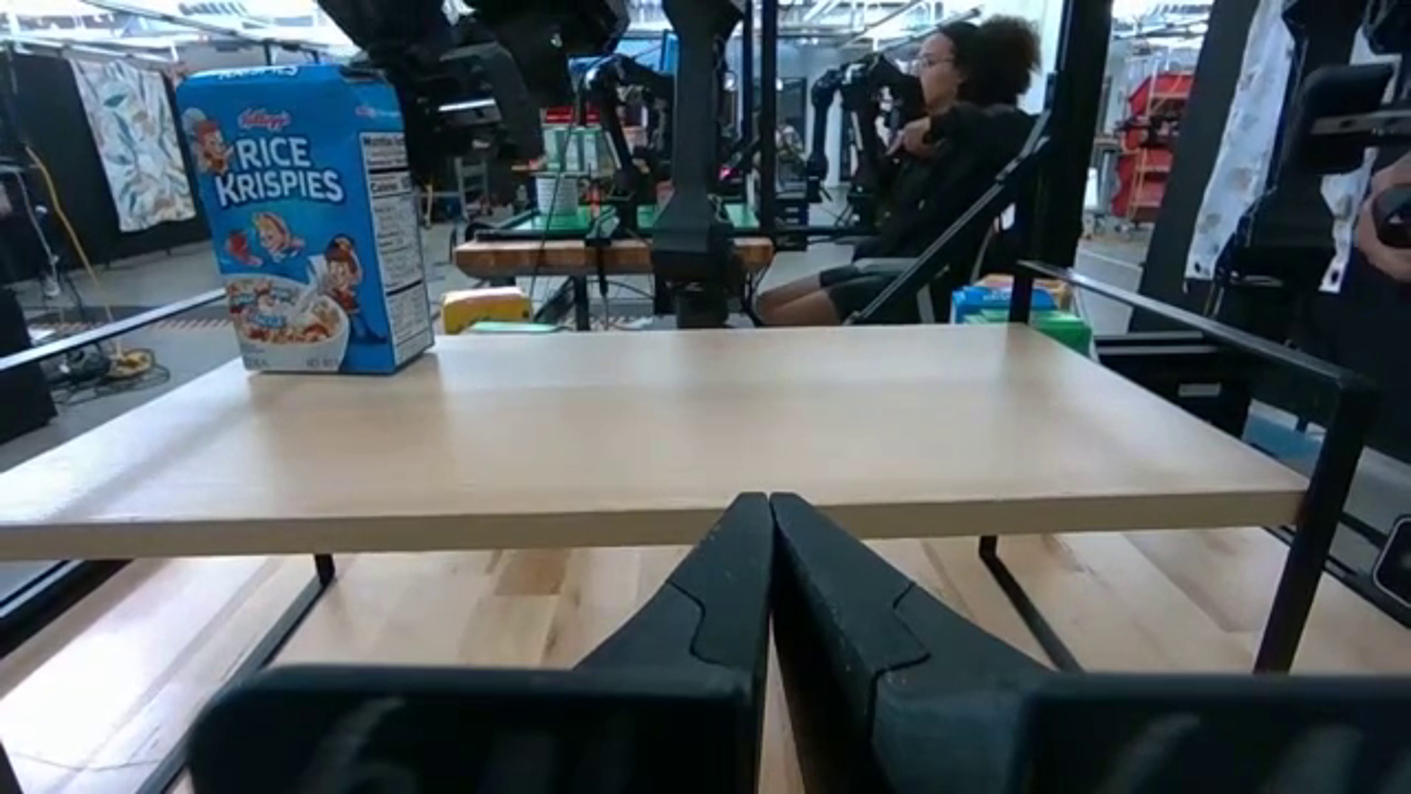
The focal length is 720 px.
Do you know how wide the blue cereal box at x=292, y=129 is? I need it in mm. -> The blue cereal box at x=292, y=129 is approximately 82 mm in width.
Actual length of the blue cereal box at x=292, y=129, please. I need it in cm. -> End to end, the blue cereal box at x=292, y=129 spans about 12.4 cm.
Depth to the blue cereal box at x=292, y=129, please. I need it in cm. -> From the lens, the blue cereal box at x=292, y=129 is about 28.1 cm away.
